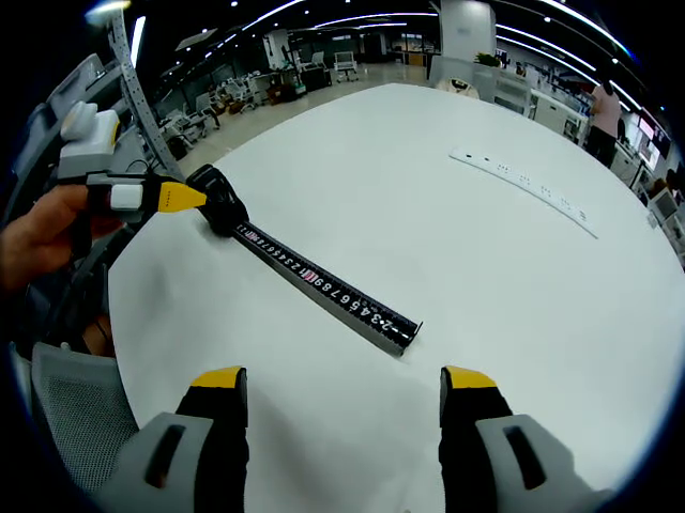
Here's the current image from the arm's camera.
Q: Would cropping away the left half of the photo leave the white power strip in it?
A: yes
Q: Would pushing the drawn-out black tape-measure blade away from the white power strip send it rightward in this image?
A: no
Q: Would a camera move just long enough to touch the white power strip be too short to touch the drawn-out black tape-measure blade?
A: no
